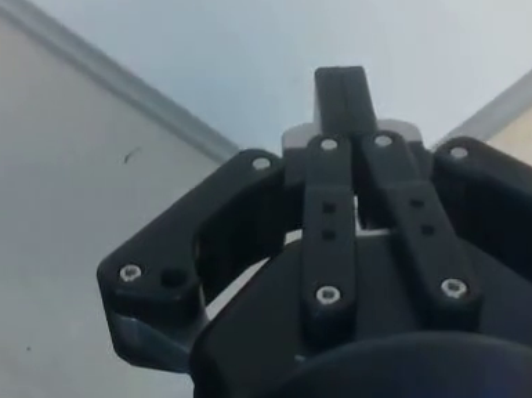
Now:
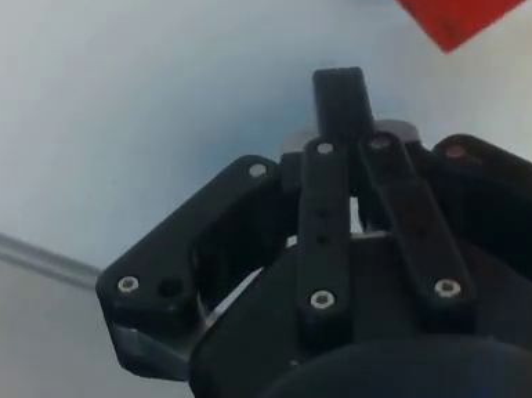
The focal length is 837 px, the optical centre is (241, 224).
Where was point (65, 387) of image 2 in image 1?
[25, 192]
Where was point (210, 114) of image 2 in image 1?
out of view
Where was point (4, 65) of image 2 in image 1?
out of view
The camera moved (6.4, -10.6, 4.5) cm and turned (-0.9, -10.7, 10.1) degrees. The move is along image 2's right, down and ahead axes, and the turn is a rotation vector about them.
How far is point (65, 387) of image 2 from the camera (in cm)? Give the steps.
Same point in image 1: (25, 192)
Lens distortion: small
Corrected for the turn = (25, 192) rotated by (0.9, 10.7, -10.1) degrees = (182, 204)
Parallax in y = 204 - 387 = -183 px
Pixels from centre = 204 - 224 = -20 px
Depth = (focal length * move down - pixels from centre * move ahead) / parallax = (837 * (-10.6) - (-20) * 4.5) / (-183) = (-8872.2 - (-90)) / (-183) = -8782.2 / (-183) = 48.0 cm
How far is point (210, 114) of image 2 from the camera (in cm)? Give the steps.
Same point in image 1: out of view, so can't triangulate
Depth ~ 32.2 cm
